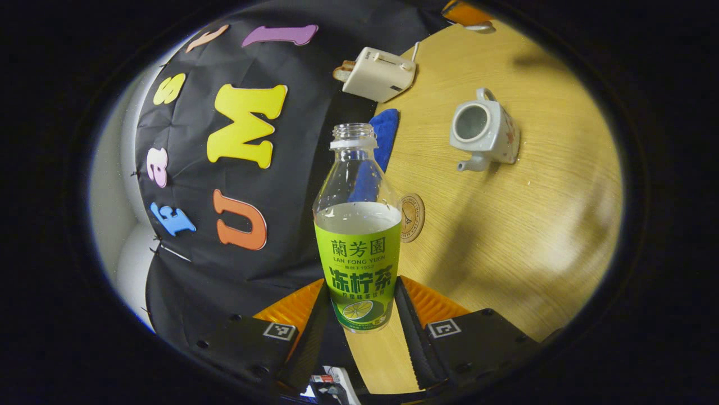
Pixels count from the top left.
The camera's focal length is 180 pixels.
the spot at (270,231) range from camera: 68.1 centimetres
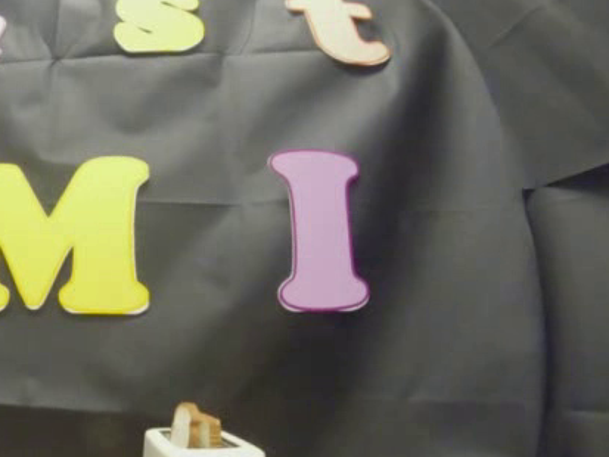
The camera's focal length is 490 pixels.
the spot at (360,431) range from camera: 74.4 centimetres
